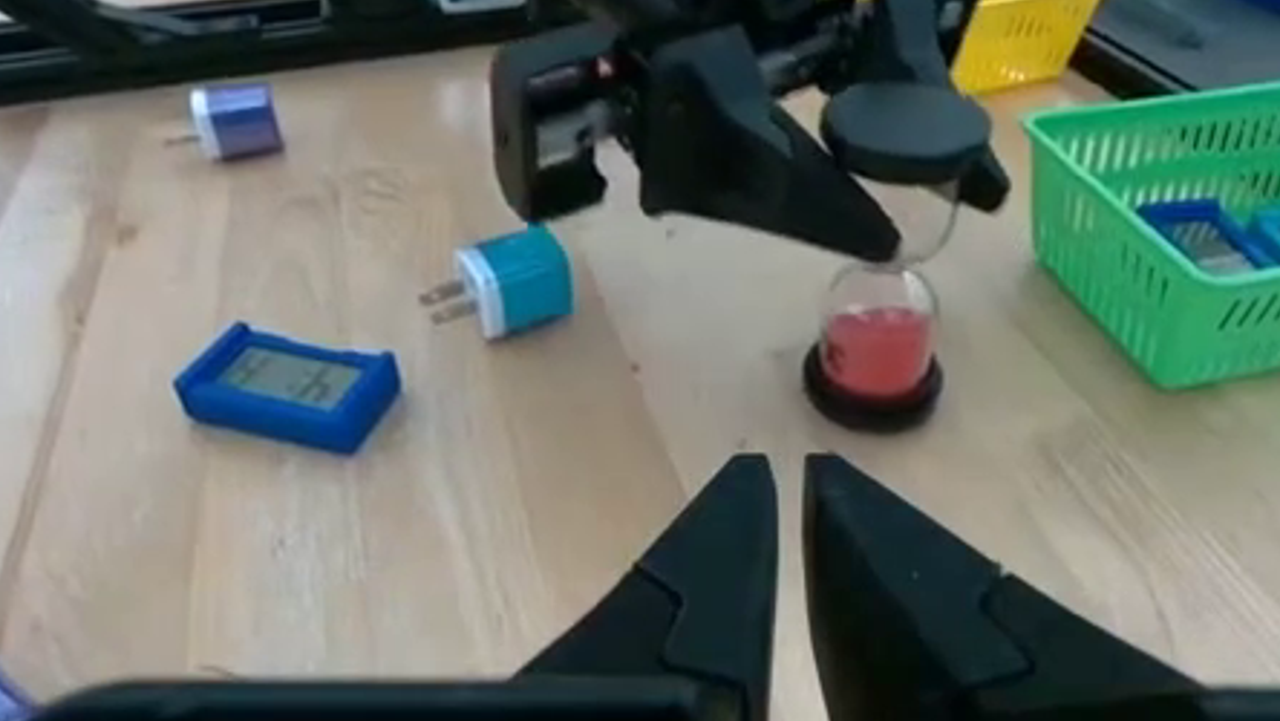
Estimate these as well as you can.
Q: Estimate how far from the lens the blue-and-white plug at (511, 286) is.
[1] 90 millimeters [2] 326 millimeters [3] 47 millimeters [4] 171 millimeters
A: [2] 326 millimeters
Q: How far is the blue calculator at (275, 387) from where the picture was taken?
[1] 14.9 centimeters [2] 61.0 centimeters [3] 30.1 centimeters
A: [3] 30.1 centimeters
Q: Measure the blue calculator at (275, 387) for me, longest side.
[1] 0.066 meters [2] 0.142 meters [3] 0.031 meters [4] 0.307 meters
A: [1] 0.066 meters
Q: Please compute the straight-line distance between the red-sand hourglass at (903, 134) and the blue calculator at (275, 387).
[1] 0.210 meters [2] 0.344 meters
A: [1] 0.210 meters
